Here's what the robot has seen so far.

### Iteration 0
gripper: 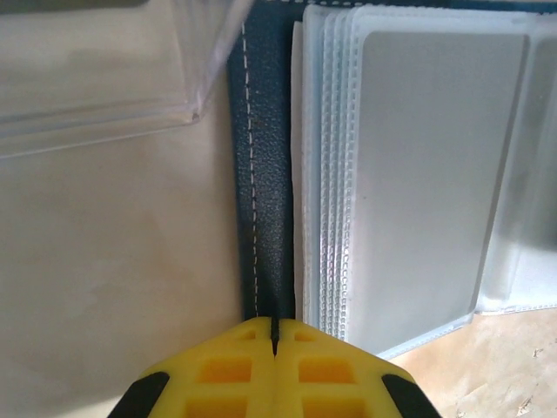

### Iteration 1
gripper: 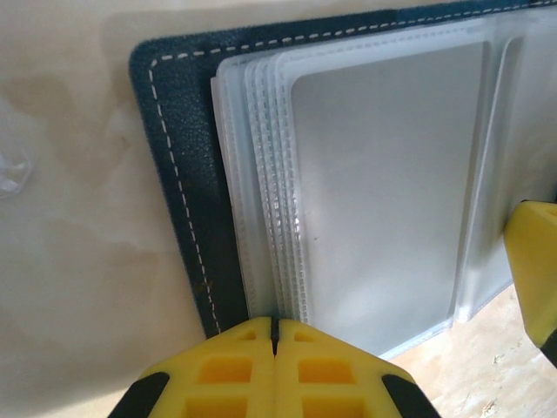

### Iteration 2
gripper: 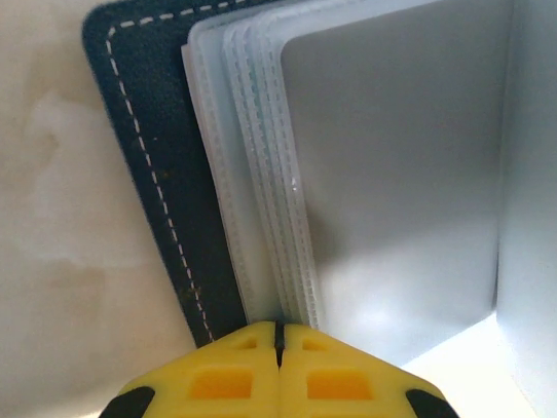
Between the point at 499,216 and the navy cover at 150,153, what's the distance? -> 87 mm
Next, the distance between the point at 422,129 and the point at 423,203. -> 17 mm
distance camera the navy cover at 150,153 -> 69 mm
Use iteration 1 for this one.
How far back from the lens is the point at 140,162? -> 68 mm
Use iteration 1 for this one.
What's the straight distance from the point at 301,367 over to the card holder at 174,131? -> 54 mm
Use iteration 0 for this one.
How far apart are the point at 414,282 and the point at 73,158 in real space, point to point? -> 94 mm
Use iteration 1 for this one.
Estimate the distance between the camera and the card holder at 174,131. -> 68 mm
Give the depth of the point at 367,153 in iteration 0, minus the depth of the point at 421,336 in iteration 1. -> -46 mm
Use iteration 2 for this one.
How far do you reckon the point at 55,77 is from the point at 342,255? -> 62 mm
